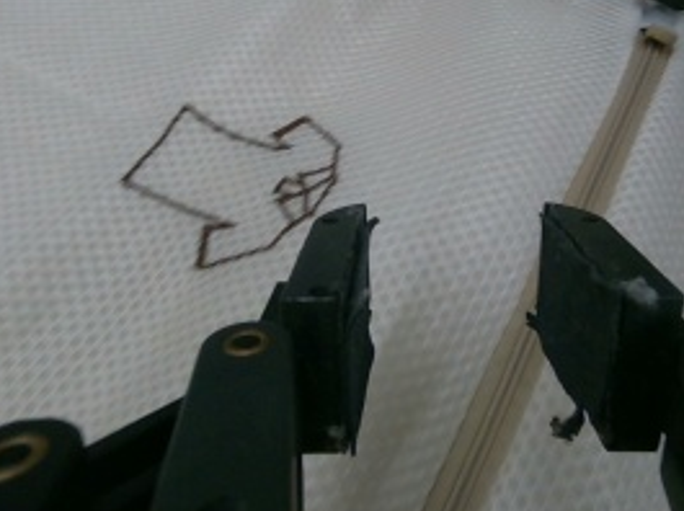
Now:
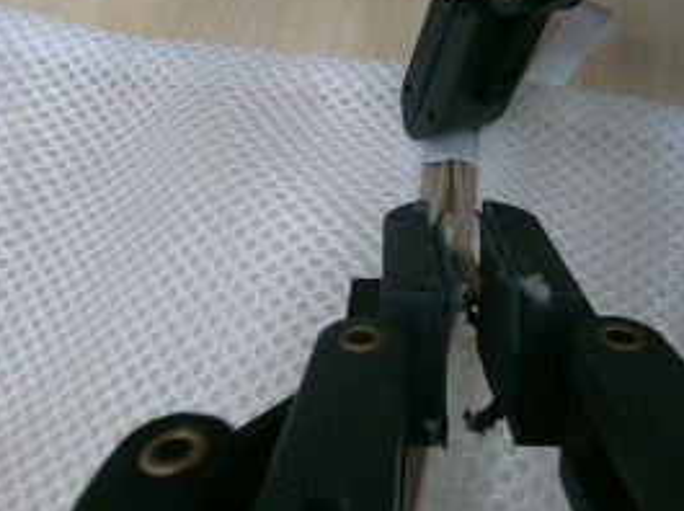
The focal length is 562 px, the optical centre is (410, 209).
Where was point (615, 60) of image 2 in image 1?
out of view
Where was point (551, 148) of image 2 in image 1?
out of view
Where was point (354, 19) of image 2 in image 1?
out of view
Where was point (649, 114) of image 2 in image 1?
out of view
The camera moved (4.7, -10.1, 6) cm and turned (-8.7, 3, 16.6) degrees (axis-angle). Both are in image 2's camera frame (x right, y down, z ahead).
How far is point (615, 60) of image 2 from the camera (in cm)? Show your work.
In image 1: out of view, so can't triangulate
Depth by eye ≈ 16.6 cm
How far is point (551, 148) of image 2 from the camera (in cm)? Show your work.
In image 1: out of view, so can't triangulate
Depth by eye ≈ 14.8 cm
